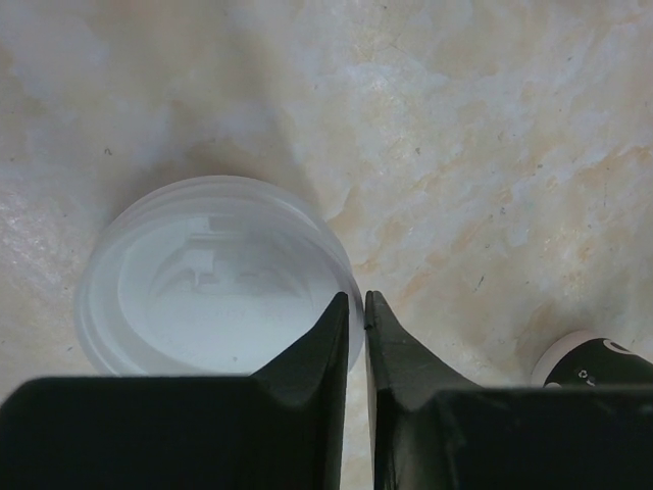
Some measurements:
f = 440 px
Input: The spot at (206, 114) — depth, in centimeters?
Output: 15.4 centimeters
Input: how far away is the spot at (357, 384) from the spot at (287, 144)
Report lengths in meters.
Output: 0.094 meters
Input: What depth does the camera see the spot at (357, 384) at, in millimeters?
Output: 115 millimeters
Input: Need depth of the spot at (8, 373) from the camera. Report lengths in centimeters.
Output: 17.2 centimeters
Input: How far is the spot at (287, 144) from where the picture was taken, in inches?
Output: 6.6 inches
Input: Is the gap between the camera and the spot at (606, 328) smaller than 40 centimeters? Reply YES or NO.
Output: YES
